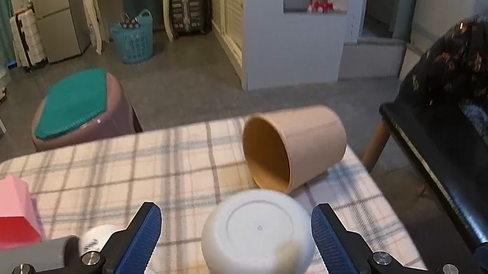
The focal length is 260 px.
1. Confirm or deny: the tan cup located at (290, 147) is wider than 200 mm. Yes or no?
no
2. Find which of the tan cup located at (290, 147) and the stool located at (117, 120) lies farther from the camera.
That would be the stool.
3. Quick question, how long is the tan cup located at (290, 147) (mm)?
117 mm or so.
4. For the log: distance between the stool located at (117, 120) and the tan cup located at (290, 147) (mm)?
Roughly 446 mm in a straight line.
